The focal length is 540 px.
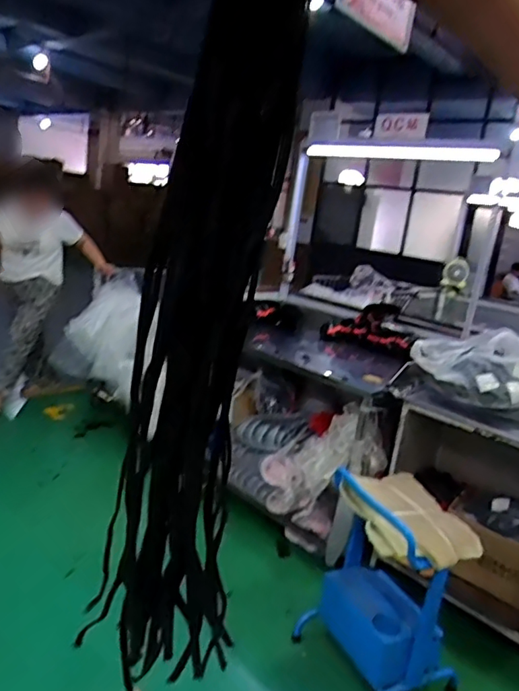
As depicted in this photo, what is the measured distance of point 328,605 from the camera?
5.831 feet

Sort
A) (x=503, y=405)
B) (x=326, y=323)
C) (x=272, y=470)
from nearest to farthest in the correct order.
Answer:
(x=503, y=405) < (x=272, y=470) < (x=326, y=323)

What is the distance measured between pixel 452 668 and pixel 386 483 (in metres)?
0.588

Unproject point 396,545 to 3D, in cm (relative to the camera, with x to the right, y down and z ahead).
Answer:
(38.1, 55.2, 148.8)

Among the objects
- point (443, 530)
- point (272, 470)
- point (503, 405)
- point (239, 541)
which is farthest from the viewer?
point (272, 470)

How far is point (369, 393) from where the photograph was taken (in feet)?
6.712

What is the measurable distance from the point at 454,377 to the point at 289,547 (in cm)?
99.9

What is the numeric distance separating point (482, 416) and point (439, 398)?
0.165 meters

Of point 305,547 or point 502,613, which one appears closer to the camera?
point 502,613

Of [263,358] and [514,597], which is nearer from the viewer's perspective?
[514,597]

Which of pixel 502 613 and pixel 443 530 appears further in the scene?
pixel 502 613

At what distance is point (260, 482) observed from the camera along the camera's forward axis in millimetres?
2444

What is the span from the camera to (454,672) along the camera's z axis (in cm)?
167.2

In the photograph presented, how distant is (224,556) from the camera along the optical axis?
84.41 inches

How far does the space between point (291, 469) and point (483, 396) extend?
96.5 centimetres

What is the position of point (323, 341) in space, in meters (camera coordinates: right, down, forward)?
(0.331, -0.020, 2.750)

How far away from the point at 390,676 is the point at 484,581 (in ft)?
2.188

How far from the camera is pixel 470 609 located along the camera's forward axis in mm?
1975

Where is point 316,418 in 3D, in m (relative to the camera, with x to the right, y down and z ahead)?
(0.261, 0.335, 2.453)

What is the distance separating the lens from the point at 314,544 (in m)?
2.322

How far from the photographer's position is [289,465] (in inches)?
98.51

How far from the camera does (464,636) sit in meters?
1.860

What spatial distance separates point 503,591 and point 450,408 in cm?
70.3
